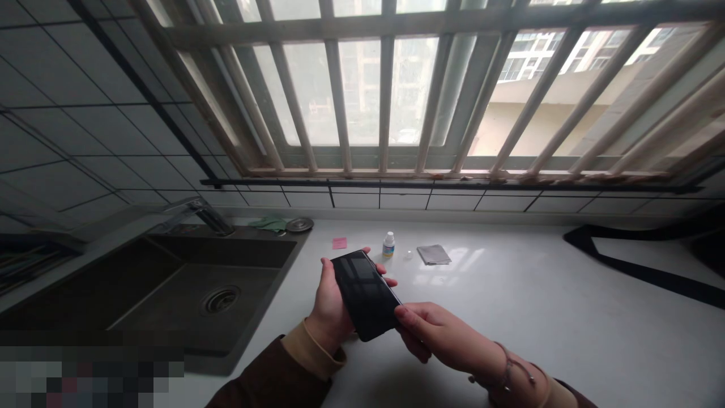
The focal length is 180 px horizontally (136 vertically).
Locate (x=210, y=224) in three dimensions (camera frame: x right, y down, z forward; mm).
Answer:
(-455, 76, 524)

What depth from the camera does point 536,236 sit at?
54.2 cm

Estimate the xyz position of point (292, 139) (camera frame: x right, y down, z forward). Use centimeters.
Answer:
(-220.3, -256.0, 531.2)

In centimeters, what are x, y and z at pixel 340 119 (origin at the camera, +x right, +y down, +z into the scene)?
(-6.2, -26.1, 41.8)

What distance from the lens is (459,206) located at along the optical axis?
906 mm

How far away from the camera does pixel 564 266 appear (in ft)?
1.48

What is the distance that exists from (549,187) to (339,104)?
61.3 centimetres

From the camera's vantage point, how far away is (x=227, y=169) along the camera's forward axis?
0.52 metres

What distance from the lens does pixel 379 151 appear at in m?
0.47

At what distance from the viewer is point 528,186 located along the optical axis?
1.634 ft

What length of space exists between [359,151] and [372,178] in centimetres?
10.1

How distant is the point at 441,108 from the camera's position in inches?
19.34

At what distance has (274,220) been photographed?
22.64 inches

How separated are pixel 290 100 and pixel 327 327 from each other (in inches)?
22.21

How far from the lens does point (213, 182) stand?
55.0 cm

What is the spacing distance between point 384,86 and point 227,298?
0.93 m

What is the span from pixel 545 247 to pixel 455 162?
405 millimetres
